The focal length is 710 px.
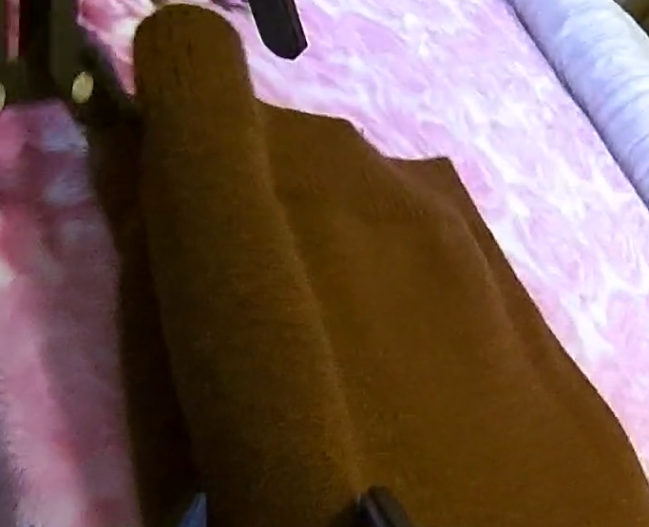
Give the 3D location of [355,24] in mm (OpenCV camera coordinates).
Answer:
(25, -182, 516)

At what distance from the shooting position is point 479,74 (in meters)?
0.66

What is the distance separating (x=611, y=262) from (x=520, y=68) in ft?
0.98

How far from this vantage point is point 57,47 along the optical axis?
169 mm

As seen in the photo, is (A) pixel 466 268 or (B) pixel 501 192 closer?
(A) pixel 466 268

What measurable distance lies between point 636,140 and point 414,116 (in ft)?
1.53

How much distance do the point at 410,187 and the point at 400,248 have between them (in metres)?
0.04

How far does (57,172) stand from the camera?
0.20 meters

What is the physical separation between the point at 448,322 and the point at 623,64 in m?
0.71

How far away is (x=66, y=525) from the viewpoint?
14.6 cm

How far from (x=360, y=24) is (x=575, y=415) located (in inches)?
13.87

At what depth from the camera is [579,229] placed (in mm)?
579

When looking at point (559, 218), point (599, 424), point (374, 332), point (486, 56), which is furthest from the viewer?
point (486, 56)

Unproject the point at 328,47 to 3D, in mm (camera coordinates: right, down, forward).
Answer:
(3, -140, 445)

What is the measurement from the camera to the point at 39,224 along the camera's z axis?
0.623 ft

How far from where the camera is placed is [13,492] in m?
0.15

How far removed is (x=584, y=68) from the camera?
2.795 ft

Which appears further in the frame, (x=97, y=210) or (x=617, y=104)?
(x=617, y=104)

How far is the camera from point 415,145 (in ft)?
1.42

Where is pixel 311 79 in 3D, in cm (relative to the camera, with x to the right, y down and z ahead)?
(-0.7, -10.6, 39.6)

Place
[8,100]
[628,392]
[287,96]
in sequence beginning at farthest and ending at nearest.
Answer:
[628,392] > [287,96] > [8,100]

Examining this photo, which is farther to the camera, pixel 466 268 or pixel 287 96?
pixel 287 96
